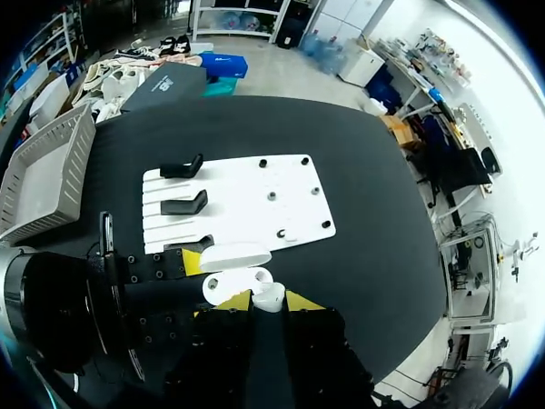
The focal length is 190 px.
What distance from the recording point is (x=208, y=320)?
8.6 cm

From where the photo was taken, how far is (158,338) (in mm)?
91

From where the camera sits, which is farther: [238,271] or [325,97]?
[325,97]

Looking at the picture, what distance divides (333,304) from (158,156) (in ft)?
1.278

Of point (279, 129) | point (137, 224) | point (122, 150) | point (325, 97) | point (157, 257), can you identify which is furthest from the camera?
point (325, 97)

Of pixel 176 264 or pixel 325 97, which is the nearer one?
pixel 176 264

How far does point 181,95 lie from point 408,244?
0.795 meters

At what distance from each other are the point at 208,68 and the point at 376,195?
1195mm

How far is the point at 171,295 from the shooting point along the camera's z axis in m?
0.215

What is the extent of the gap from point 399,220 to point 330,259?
22.8 cm

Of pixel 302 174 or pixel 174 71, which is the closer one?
pixel 302 174

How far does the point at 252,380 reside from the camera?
19.4 cm

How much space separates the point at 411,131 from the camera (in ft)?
5.843

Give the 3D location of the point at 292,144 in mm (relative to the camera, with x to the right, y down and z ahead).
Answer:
(39, -118, 367)

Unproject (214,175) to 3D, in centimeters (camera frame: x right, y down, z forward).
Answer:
(-9.0, -4.6, 28.9)

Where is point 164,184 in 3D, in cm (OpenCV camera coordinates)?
(-16.5, -3.4, 26.2)

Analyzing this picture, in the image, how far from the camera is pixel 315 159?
0.369 meters

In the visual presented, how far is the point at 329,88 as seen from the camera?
1943mm

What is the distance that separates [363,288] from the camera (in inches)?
11.66

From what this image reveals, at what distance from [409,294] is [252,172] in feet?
1.409

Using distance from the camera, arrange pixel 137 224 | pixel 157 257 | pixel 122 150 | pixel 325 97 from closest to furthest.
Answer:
pixel 157 257
pixel 137 224
pixel 122 150
pixel 325 97

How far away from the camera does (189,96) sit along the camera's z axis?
22.89 inches

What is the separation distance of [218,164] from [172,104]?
20.7cm
